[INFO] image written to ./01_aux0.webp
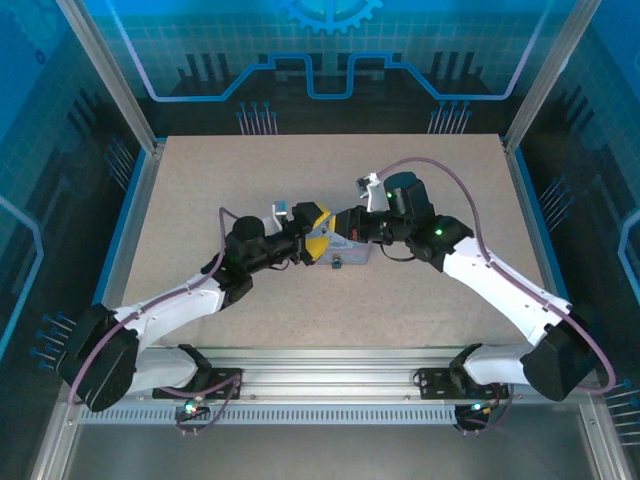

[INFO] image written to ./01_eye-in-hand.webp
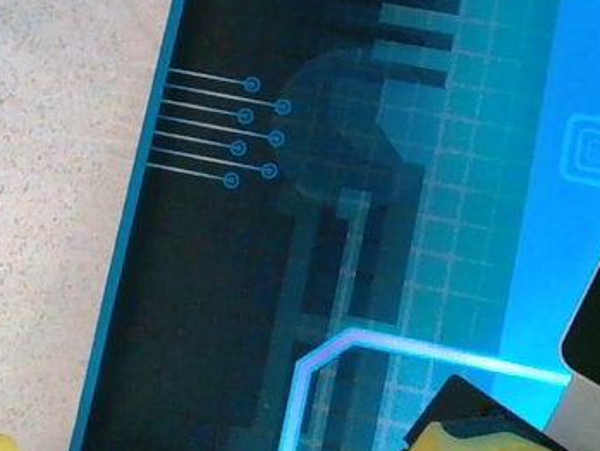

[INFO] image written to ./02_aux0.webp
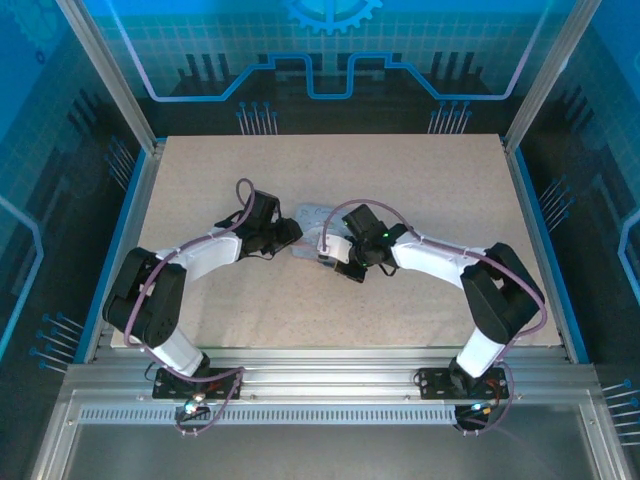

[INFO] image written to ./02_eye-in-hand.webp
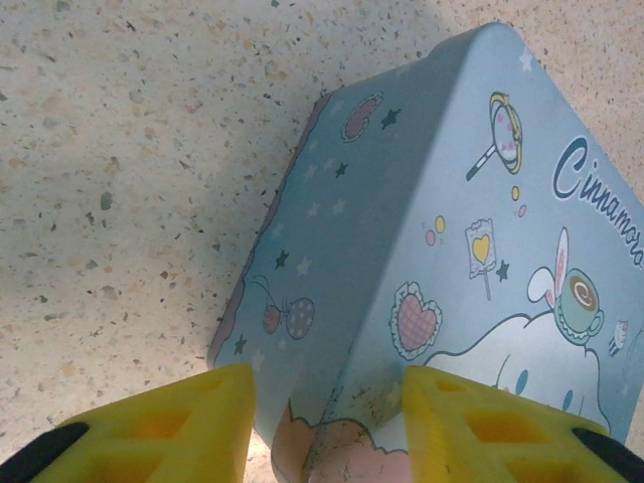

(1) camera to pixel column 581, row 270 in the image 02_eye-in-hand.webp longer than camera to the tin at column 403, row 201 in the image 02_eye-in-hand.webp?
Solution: yes
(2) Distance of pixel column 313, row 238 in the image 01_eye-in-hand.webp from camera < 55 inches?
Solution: yes
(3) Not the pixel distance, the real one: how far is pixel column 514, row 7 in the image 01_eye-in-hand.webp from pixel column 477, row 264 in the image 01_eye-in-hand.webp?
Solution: 11.4 inches
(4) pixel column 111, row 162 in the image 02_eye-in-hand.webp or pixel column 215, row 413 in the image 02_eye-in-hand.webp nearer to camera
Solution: pixel column 215, row 413 in the image 02_eye-in-hand.webp
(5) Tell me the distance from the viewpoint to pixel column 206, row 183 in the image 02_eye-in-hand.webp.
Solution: 5.3 inches
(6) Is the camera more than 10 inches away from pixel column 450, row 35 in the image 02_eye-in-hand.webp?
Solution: no
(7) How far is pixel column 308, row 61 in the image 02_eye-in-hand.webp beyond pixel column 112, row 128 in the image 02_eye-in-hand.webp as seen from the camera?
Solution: 1.3 inches
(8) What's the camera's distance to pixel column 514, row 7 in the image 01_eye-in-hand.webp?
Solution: 29.1 inches
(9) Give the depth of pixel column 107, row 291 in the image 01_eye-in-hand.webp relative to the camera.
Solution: 27.7 inches
